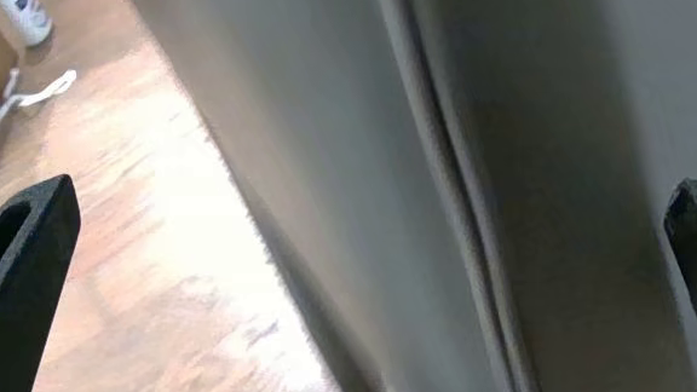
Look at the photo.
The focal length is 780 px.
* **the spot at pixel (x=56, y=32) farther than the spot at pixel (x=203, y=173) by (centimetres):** 38.9
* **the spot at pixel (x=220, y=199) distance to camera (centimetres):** 110.0
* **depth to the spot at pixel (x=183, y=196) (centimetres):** 112.0
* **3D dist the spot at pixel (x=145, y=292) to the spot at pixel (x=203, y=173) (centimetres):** 21.1
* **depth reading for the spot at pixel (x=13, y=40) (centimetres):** 149.7
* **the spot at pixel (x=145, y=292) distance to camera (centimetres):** 102.0
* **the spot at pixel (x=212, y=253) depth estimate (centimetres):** 103.5
